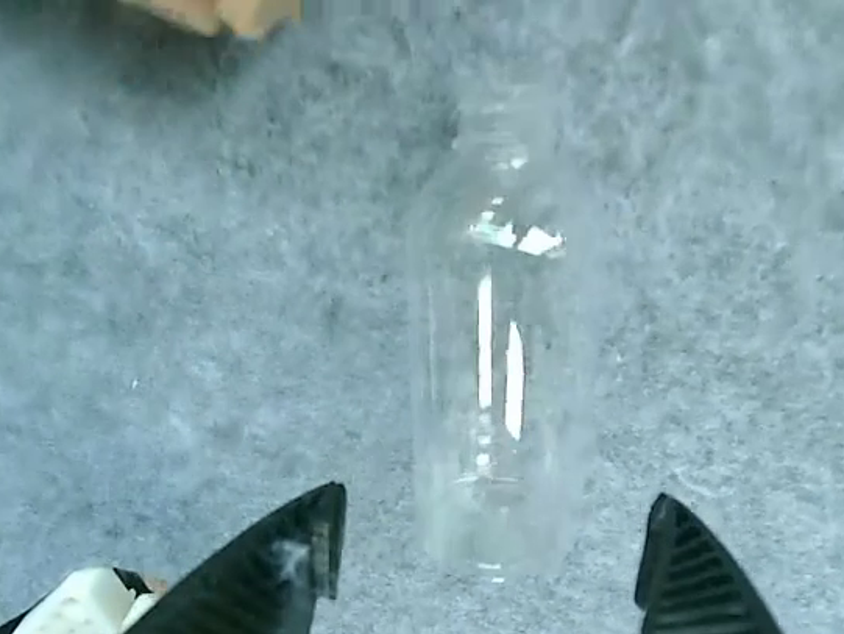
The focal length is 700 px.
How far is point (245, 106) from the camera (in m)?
0.156
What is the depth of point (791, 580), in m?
0.206
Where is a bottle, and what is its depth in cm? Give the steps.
Position in the image: (496, 266)
Endpoints: (411, 334), (587, 334)
Span in pixels = 587 - 411 = 176 px
True span ~ 4.4 cm
Distance = focal length * true span / span in pixels = 700 * 4.4 / 176 = 17.5 cm
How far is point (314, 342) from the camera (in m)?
0.185
